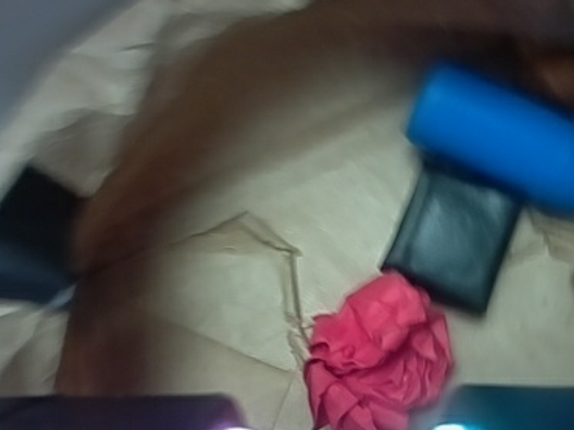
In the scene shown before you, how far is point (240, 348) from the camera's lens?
0.210 metres

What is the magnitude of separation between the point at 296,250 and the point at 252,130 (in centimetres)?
5.4

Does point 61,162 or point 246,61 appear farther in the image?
point 246,61

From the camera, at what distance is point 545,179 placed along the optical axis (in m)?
0.173

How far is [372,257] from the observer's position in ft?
0.684

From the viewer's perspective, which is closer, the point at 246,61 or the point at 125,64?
the point at 125,64

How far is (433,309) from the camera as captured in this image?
0.182 meters

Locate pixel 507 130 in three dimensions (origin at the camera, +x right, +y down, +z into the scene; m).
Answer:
(0.076, -0.030, 0.173)

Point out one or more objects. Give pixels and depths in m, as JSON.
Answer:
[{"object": "flat black pouch", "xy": [455, 236], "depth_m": 0.183}, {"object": "blue bottle", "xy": [542, 162], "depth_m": 0.171}, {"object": "brown paper bag", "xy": [167, 162], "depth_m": 0.216}, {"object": "red paper", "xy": [378, 362], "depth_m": 0.173}]

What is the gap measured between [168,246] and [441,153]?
0.120m

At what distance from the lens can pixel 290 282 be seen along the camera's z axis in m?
0.211

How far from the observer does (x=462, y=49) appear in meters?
0.200

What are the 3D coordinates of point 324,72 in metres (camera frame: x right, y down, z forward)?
(0.015, -0.059, 0.215)

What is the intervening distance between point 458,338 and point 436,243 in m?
0.042

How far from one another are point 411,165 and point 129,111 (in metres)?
0.114

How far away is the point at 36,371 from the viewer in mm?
141

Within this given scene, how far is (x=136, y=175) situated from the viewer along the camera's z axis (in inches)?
8.28
